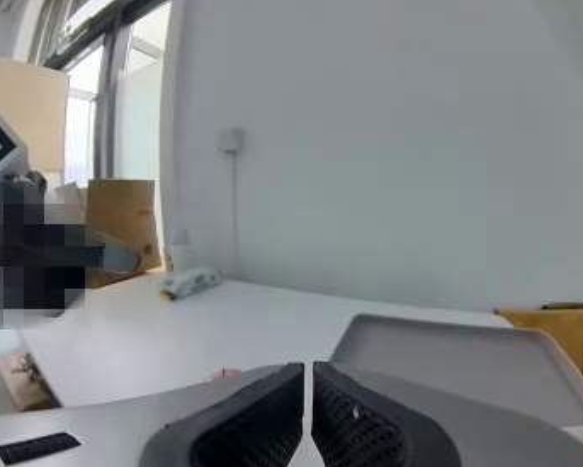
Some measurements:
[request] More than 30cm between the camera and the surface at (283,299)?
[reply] yes
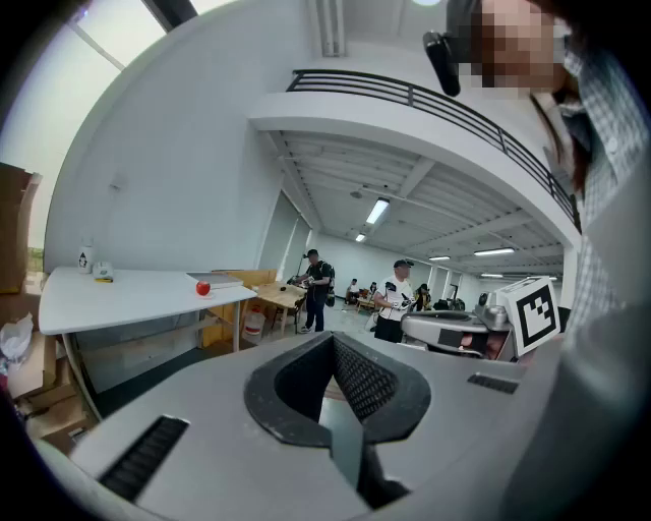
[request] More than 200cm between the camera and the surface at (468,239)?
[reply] yes
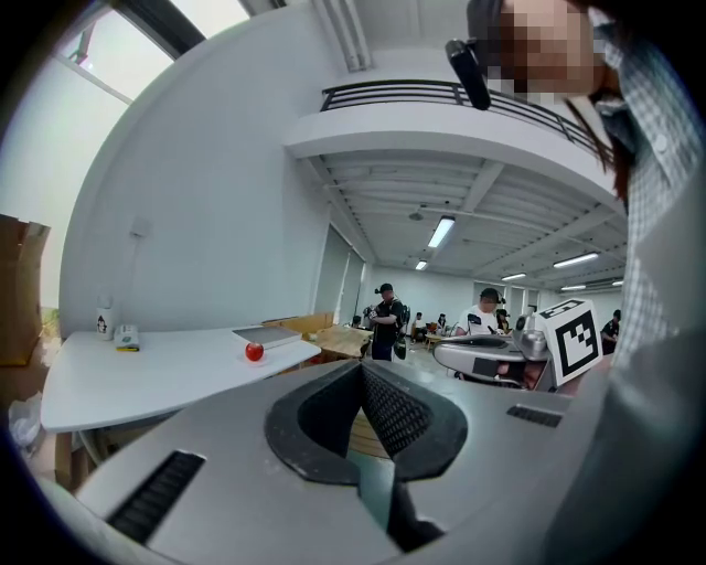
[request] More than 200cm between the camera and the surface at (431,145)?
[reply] no
